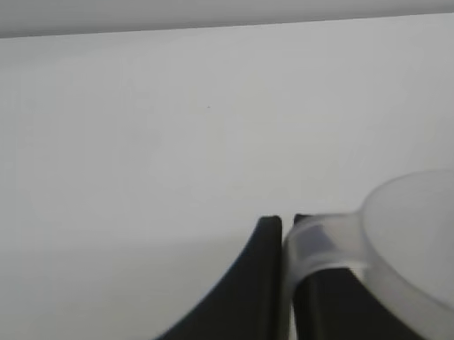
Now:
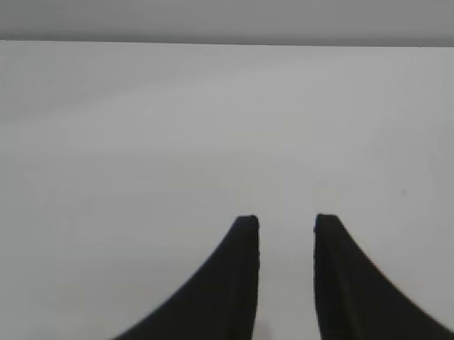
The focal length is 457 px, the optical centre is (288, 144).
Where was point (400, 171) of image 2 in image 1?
[224, 120]
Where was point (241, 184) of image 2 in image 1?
[38, 142]
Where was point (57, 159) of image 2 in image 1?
out of view
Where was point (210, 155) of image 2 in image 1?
[13, 120]
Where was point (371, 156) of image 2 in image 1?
[195, 109]
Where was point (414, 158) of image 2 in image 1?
[242, 108]
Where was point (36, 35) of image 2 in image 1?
out of view
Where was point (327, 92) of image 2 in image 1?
[164, 61]
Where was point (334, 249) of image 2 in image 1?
on the gripper
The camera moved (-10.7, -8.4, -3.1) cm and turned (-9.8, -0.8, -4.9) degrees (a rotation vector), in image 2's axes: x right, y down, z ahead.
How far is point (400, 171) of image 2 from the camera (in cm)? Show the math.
Match in image 1: (224, 120)
Lens distortion: small
With the camera's turn undone = (224, 120) rotated by (9.8, 0.8, 4.9) degrees = (235, 35)
Disparity in x = 235 - 400 = -165 px
Pixels from centre = 235 - 288 = -53 px
Depth = (focal length * move right - pixels from centre * move ahead) / disparity = (457 * (-10.7) - (-53) * (-3.1)) / (-165) = (-4889.9 - 164.3) / (-165) = -5054.2 / (-165) = 30.6 cm
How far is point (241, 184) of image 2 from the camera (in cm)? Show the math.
Match in image 1: (38, 142)
Lens distortion: small
With the camera's turn undone = (38, 142) rotated by (9.8, 0.8, 4.9) degrees = (46, 42)
Disparity in x = 46 - 241 = -195 px
Pixels from centre = 46 - 288 = -242 px
Depth = (focal length * move right - pixels from centre * move ahead) / disparity = (457 * (-10.7) - (-242) * (-3.1)) / (-195) = (-4889.9 - 750.2) / (-195) = -5640.1 / (-195) = 28.9 cm
